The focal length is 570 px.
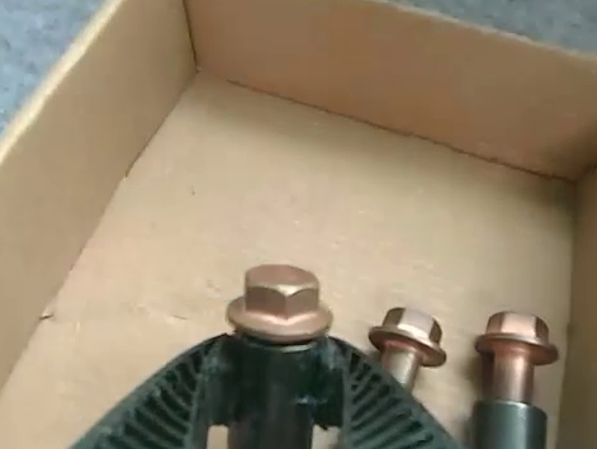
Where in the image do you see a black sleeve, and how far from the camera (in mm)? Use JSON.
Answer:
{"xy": [269, 424], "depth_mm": 108}

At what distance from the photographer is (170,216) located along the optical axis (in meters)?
0.177

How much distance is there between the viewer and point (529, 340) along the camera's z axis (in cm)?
14.2

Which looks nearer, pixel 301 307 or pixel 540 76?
pixel 301 307

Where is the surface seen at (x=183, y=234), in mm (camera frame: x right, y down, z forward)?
(-35, 3, 175)

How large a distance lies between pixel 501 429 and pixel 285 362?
6.3 centimetres

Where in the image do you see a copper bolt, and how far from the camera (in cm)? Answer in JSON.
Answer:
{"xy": [282, 302], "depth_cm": 10.5}

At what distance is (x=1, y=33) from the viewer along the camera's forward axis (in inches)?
8.53

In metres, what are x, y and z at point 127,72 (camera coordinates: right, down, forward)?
(-0.048, -0.043, 0.164)

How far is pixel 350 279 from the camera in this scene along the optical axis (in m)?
0.170

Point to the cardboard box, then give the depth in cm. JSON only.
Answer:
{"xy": [36, 255], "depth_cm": 14.7}

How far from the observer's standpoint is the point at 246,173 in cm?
18.7

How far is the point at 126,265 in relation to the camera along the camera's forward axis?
0.168 m

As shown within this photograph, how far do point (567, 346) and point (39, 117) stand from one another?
15.0 centimetres

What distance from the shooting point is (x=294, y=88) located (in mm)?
197

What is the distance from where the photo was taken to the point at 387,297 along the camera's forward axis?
16.8cm

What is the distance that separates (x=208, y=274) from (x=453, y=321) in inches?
2.87

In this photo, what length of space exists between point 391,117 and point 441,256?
0.168 feet

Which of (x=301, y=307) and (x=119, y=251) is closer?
(x=301, y=307)

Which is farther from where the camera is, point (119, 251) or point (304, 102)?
point (304, 102)
